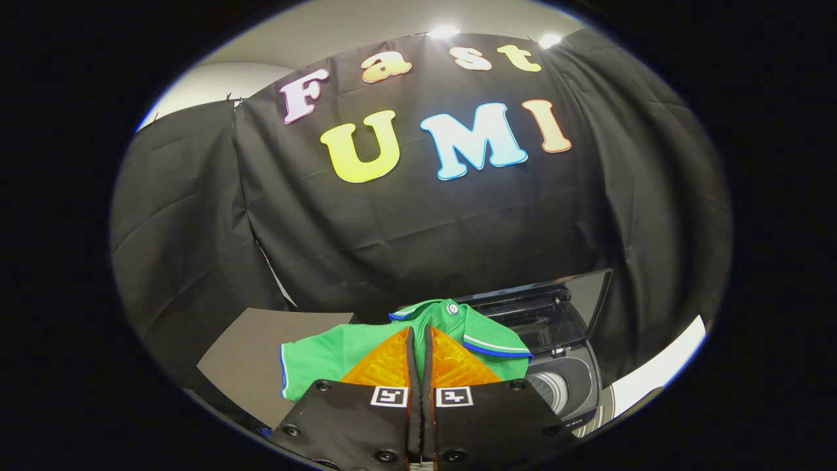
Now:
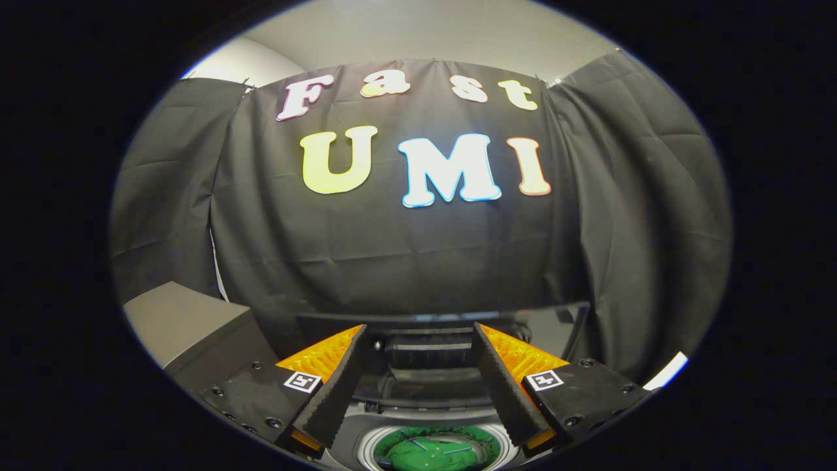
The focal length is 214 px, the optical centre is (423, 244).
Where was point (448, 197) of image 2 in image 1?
[480, 166]
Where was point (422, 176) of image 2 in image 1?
[450, 150]
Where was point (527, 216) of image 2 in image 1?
[554, 173]
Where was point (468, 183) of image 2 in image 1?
[495, 150]
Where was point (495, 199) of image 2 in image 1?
[523, 162]
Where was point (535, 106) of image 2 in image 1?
[538, 67]
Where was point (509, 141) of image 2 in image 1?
[524, 104]
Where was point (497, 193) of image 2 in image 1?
[523, 156]
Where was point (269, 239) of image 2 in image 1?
[318, 234]
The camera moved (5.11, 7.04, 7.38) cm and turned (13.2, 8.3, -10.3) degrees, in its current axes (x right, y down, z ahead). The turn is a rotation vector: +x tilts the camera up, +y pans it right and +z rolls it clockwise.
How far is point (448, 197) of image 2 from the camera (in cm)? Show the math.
In image 1: (480, 166)
Lens distortion: too large to triangulate
Depth: about 75.1 cm
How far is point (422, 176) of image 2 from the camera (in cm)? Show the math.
In image 1: (450, 150)
Lens distortion: too large to triangulate
Depth: about 74.5 cm
